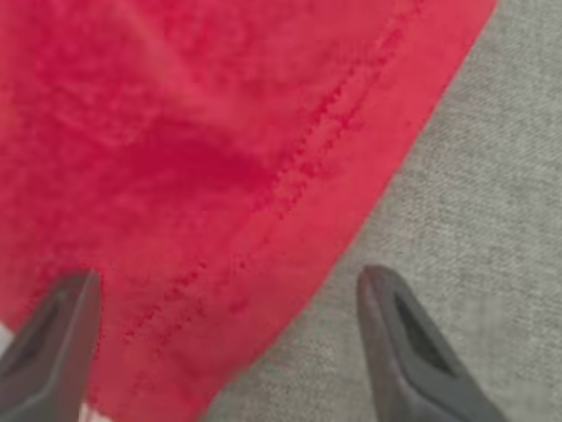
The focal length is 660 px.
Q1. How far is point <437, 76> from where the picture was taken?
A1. 137 millimeters

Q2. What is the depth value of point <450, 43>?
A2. 138 millimeters

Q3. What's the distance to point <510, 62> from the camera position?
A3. 155 millimeters

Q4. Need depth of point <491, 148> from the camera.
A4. 144 millimeters

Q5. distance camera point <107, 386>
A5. 108 millimeters

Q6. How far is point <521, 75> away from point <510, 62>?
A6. 4 millimeters

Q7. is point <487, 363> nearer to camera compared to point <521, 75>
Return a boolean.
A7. True

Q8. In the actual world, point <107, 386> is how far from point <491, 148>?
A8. 93 millimeters

